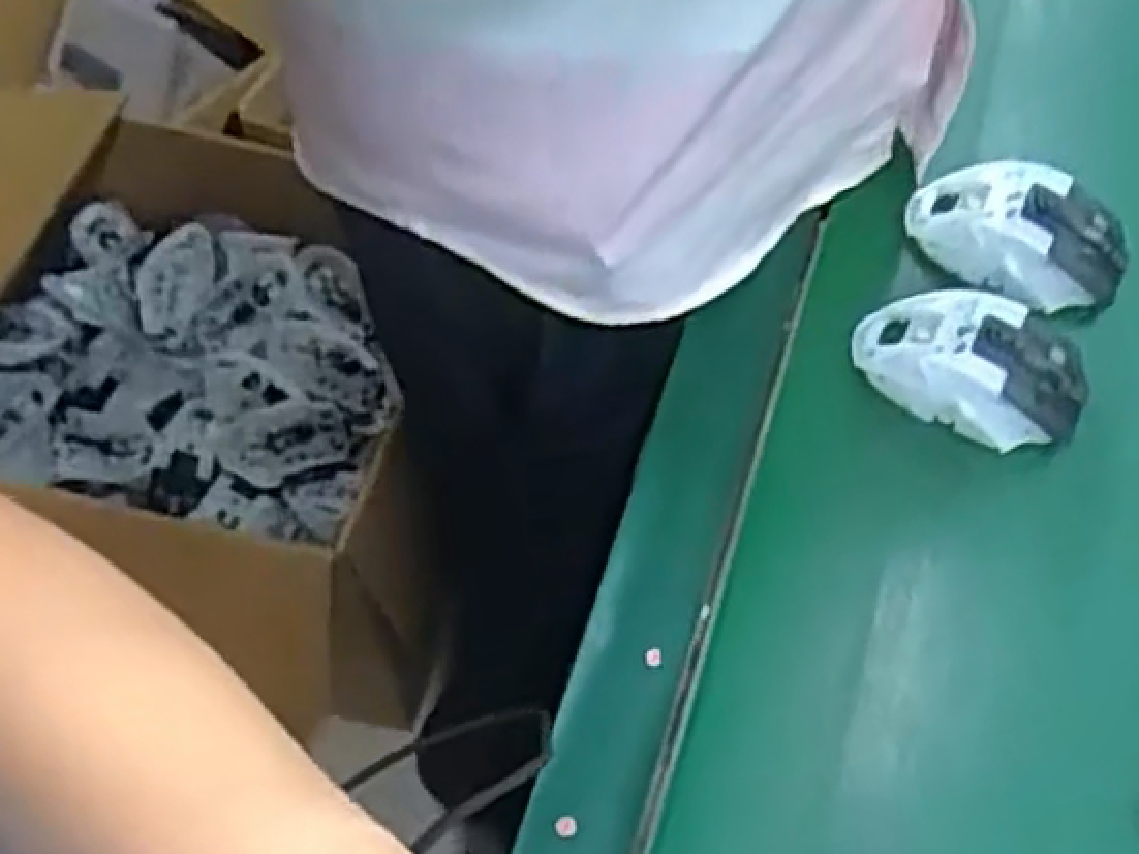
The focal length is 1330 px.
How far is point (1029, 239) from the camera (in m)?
0.69
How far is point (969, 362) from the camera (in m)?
0.64
